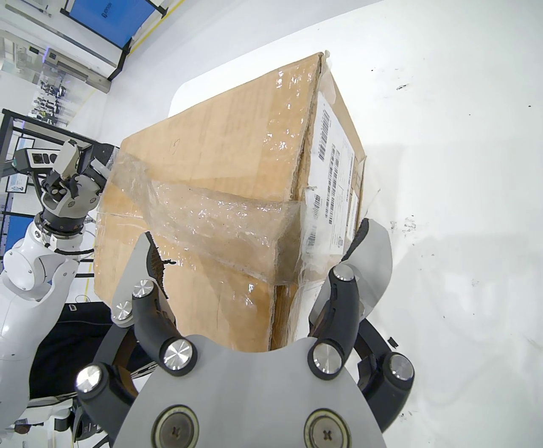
What distance separates the white shipping label at (336, 169) from the camera? No need to be exact.
=> I'd say 6 inches.
In terms of depth, which comes first from the camera: the spot at (423, 24) or the spot at (187, 328)?
=> The spot at (187, 328).
If you measured from the camera, how much farther would the spot at (71, 50) be than the spot at (210, 167)? No need to be exact.
=> by 111 inches
depth from camera for the spot at (270, 51)
No need to be exact.
=> Somewhere near 14 inches.
Check: the spot at (112, 33) nearer than 200 inches to camera? Write 1 for yes and 0 for no.
=> 1
Depth to the spot at (376, 37), please. No need to be exact.
=> Looks like 10 inches.
Between the spot at (423, 24) and the white shipping label at (336, 169), what's the distance? No need to be exact.
=> It comes to 10 inches.
